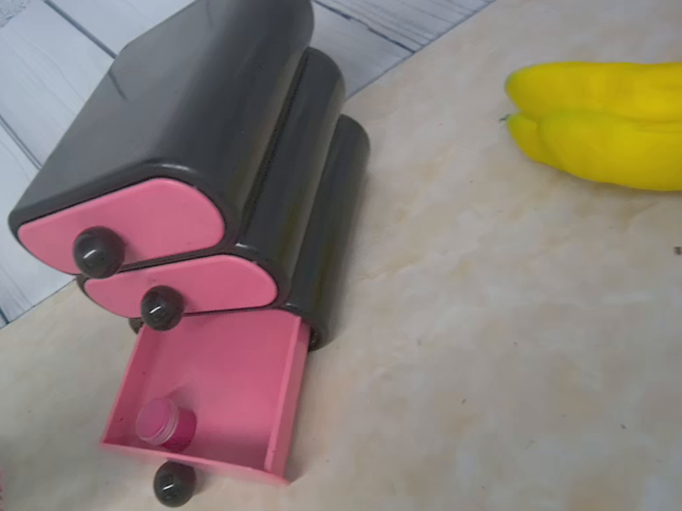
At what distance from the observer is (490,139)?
391mm

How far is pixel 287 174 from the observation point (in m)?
0.307

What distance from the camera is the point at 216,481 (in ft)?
0.969

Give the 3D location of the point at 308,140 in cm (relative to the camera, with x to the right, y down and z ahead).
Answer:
(-2.6, -7.7, 33.2)

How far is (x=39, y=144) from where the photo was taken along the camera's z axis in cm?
48.9

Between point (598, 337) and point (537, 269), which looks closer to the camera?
point (598, 337)

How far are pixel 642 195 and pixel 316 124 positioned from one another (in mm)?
214

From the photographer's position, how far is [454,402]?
10.60 inches

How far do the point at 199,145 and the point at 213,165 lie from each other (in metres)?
0.012

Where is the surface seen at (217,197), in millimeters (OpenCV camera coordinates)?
(-67, -28, 233)

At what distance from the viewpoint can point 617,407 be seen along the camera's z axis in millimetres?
238

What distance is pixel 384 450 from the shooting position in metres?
0.267

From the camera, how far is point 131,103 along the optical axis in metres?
0.282

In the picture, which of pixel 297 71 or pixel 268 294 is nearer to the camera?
pixel 268 294

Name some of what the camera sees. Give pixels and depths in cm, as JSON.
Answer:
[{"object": "open bottom drawer", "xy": [236, 364], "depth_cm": 33.3}]

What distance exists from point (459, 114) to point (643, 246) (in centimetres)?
19.2

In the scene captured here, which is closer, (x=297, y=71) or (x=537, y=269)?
(x=537, y=269)

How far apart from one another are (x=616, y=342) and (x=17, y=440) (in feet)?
1.755
